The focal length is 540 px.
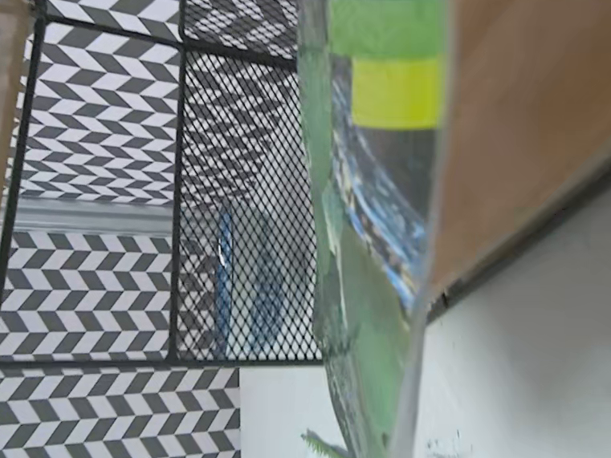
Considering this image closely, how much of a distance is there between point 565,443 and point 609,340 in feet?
0.095

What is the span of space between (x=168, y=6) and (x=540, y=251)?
14.56 inches

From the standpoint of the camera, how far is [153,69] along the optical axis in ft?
1.657

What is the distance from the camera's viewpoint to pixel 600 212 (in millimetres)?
124

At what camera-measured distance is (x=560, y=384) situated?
5.25 inches

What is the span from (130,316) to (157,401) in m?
0.111

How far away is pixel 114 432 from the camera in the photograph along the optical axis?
691mm

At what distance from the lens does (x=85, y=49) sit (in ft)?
1.556

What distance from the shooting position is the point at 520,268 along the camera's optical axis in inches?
5.88

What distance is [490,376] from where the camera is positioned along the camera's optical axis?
0.159 m

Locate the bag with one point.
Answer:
[384,146]

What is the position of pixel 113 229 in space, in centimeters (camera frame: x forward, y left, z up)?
(75.9, 25.4, -0.1)

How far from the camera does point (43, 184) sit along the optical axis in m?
0.701

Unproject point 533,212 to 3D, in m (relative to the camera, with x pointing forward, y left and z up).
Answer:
(0.134, -0.059, 0.004)

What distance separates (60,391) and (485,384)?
2.124ft
